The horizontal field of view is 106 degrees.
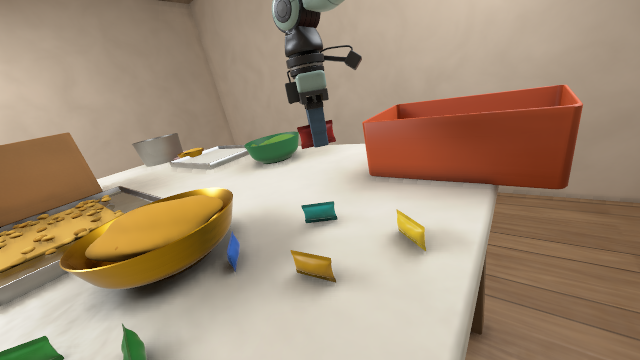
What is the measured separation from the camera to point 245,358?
0.278m

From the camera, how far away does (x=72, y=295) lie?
46.4cm

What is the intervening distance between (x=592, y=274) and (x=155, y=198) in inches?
73.53

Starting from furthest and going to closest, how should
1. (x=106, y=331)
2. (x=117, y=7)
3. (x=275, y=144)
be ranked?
(x=117, y=7), (x=275, y=144), (x=106, y=331)

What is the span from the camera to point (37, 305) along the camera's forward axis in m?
0.457

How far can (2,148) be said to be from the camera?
899mm

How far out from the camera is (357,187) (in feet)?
2.175

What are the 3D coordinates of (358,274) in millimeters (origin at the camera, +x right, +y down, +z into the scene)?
(58, 141, 363)

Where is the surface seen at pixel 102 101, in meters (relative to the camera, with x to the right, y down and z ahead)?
(-2.322, -0.838, 2.596)

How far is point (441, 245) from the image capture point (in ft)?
1.262

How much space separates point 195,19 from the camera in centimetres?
324.0

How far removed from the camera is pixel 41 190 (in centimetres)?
97.0

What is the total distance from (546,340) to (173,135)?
2319 mm

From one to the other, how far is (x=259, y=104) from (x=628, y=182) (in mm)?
3279

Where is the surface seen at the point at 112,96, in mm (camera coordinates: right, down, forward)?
(-2267, -912, 2657)

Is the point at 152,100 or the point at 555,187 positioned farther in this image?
the point at 152,100

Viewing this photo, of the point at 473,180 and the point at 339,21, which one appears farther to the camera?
the point at 339,21

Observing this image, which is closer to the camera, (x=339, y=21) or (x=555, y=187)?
(x=555, y=187)

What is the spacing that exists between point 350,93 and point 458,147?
1.930 m

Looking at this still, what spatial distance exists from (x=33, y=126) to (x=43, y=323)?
2937mm

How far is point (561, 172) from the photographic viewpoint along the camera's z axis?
453mm

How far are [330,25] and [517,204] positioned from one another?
2072 mm

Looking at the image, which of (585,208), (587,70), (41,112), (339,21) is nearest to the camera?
(587,70)
